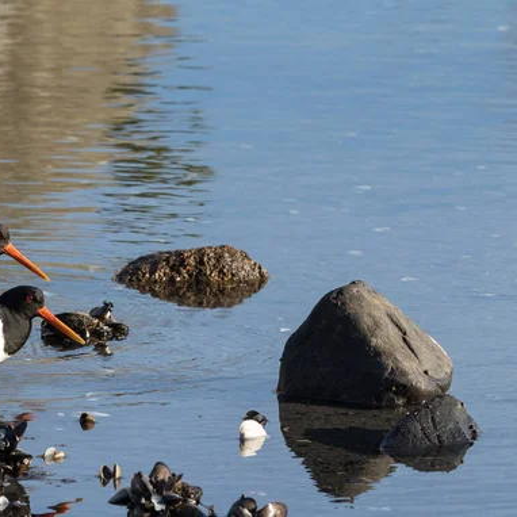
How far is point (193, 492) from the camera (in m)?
15.672
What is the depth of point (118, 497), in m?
15.805
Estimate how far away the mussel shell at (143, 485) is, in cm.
1556.2
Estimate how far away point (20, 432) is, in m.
16.922
